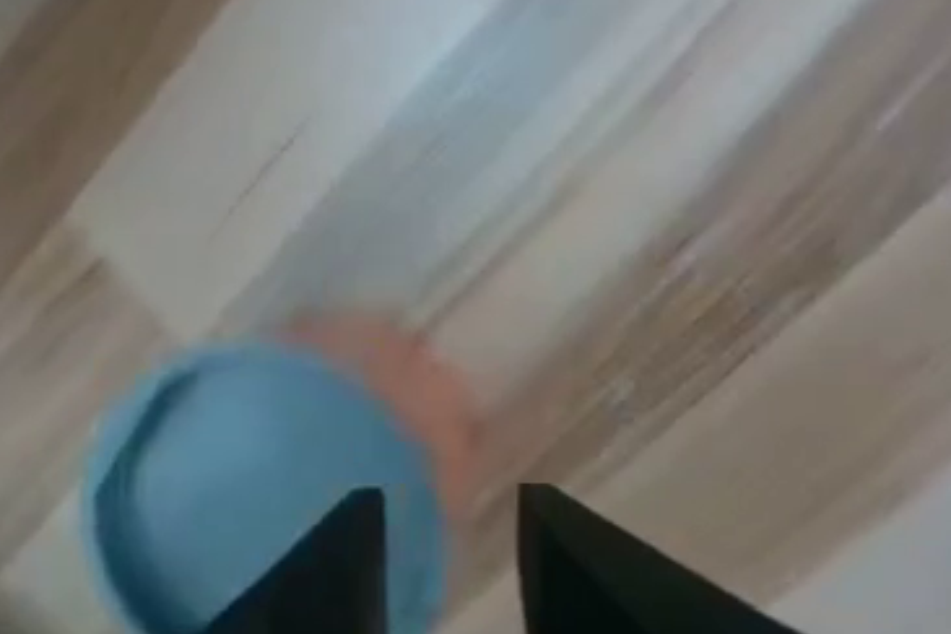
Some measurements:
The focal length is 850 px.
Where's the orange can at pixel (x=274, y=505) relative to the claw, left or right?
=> left
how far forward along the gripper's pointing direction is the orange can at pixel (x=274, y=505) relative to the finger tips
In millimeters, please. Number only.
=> 21
